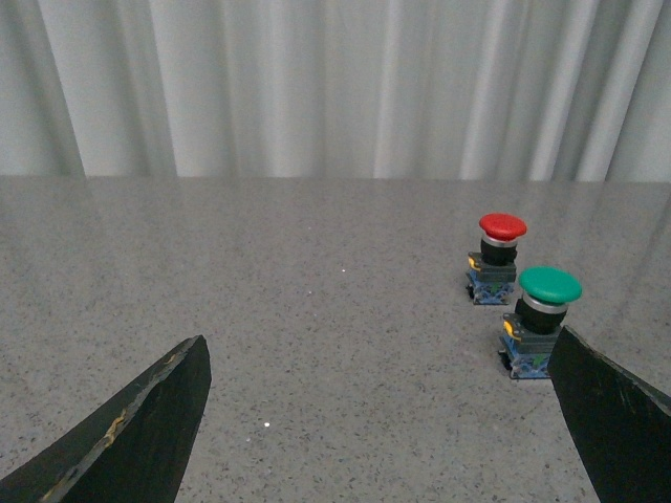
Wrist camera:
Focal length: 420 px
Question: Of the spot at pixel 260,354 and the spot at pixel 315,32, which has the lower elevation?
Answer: The spot at pixel 260,354

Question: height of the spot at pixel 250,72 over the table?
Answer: 15.8 centimeters

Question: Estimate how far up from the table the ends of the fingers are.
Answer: 15.2 centimeters

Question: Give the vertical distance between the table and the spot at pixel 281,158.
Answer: 3.4 centimeters

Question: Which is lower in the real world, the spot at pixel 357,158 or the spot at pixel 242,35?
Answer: The spot at pixel 357,158

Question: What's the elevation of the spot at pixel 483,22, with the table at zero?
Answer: 22.6 centimeters

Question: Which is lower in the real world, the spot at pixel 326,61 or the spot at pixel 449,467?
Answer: The spot at pixel 449,467

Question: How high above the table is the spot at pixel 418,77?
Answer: 15.3 centimeters

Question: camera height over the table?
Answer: 22.1 centimeters

